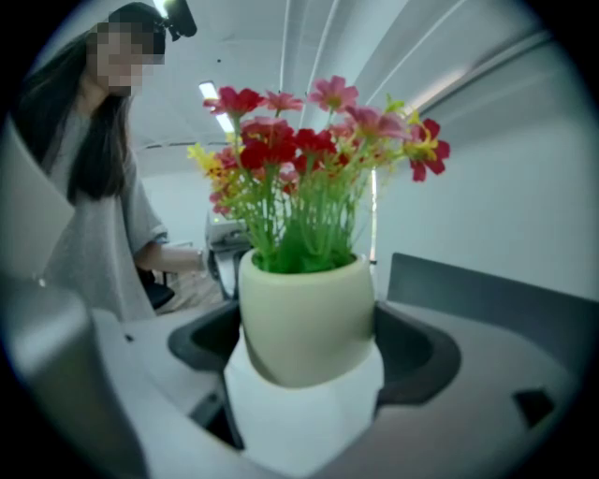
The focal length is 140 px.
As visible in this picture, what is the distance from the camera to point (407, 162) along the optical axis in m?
0.65

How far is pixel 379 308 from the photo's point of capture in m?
0.07

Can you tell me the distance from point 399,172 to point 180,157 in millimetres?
5387

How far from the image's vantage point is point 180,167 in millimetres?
3211

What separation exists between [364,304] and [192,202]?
4.45 m

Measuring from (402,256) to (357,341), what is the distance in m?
0.48

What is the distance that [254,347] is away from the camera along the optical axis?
0.206ft

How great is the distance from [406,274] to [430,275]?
0.302 ft

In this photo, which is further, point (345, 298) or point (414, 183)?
point (414, 183)

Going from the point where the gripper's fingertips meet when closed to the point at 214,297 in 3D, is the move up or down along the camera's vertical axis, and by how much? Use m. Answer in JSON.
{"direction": "down", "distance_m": 0.919}

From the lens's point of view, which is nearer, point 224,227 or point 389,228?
point 224,227

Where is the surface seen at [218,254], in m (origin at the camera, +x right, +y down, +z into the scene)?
(-0.101, 0.021, 0.159)

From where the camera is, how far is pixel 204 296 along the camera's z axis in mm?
1969

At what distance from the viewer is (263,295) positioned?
0.06 metres

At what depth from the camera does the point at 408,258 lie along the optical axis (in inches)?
15.61

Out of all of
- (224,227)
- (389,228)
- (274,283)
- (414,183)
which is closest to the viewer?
(274,283)

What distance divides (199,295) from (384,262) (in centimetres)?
263.8

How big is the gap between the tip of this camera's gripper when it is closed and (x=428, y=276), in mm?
433

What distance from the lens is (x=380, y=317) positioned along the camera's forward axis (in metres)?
0.07

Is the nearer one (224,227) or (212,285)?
(224,227)

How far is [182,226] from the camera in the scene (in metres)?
3.15

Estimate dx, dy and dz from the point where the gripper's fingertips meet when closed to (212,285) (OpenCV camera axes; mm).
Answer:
(-1615, 852, 2187)

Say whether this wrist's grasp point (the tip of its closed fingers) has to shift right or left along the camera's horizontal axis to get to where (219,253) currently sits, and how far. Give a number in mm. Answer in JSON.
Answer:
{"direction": "left", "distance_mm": 94}

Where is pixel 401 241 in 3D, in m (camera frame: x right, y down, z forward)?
(0.610, 0.030, 0.747)

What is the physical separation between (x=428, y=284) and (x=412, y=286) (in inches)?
2.50

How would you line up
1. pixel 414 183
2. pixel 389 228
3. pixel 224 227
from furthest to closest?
pixel 389 228 → pixel 414 183 → pixel 224 227

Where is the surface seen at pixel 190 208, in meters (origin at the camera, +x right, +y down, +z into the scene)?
(-2.978, -0.778, 3.217)
